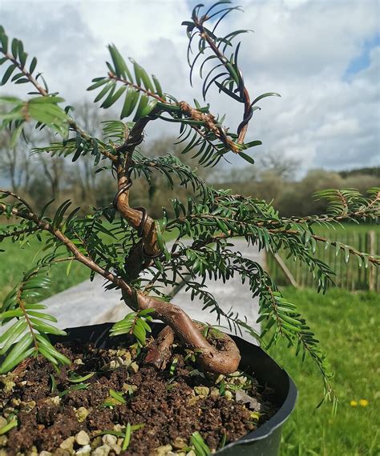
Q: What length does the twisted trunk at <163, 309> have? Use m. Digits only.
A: 0.175
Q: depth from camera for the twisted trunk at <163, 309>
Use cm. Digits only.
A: 46.8
